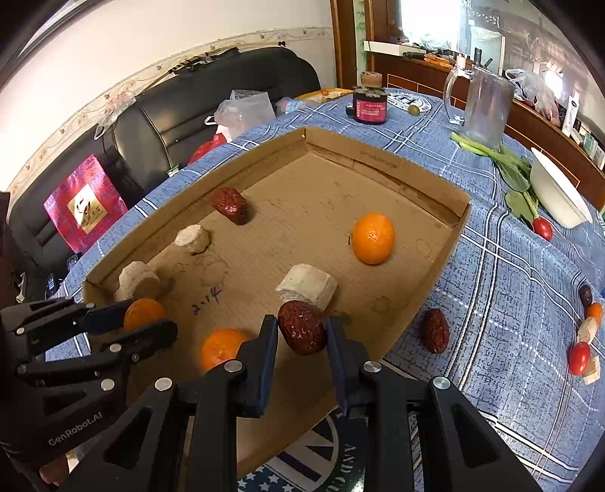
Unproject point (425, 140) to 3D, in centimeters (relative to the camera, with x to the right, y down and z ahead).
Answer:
(19.5, -18.5, 28.2)

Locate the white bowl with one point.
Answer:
[559,197]

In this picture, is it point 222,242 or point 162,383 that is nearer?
point 162,383

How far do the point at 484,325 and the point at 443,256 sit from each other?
66 mm

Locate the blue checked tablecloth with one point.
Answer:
(510, 273)

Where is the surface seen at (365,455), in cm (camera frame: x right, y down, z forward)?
(3.9, 11.4, 9.7)

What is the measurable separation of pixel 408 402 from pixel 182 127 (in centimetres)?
109.4

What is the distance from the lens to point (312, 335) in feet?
0.365

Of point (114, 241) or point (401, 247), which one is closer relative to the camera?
point (401, 247)

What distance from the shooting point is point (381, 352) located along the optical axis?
10.7cm

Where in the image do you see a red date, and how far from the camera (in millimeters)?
(302,332), 112 millimeters

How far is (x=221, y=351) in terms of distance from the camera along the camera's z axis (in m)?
0.117

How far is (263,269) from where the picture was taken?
0.176 meters

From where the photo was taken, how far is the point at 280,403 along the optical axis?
0.120 metres

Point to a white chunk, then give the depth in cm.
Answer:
[308,284], 13.3 cm

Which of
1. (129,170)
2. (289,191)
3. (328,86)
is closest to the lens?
(289,191)

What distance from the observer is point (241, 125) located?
606mm

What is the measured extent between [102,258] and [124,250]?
0.025 m

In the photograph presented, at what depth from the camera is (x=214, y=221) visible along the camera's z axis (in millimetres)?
215

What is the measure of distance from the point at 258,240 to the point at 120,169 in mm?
947

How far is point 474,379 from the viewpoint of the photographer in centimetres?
10.9
